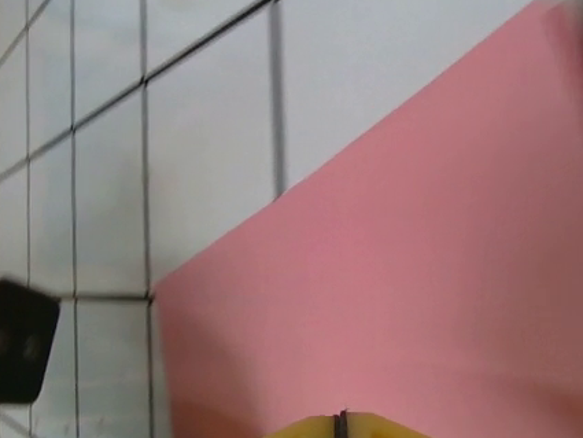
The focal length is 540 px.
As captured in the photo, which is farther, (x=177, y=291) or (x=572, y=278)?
(x=177, y=291)

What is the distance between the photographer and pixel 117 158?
0.280m

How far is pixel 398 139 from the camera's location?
13.8cm

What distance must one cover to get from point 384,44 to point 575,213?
0.068 meters

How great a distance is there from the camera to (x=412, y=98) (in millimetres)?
135

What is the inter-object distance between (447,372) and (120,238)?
196mm

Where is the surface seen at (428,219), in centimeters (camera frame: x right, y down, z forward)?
(3.3, 0.0, 12.9)

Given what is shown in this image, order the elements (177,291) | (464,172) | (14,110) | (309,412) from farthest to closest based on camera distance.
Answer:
(14,110), (177,291), (309,412), (464,172)

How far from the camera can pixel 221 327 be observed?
0.200 meters

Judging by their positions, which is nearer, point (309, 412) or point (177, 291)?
point (309, 412)

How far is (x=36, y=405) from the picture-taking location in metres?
0.385

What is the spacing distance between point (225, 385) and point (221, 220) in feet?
0.197

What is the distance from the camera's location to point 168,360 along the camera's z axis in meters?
0.232

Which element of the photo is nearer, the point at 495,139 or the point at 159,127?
the point at 495,139

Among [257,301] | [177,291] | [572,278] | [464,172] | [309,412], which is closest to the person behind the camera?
[572,278]

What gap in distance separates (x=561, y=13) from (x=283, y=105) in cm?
9.0

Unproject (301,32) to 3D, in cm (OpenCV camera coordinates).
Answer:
(0.3, -5.7, 17.0)

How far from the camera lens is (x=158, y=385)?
238 millimetres

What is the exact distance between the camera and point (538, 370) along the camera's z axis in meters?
0.106

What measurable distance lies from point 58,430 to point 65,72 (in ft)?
0.737

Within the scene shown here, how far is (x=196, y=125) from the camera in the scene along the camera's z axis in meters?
0.219

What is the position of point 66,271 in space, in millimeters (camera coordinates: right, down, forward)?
(-137, 32, 339)

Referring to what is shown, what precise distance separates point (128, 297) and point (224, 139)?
107 mm
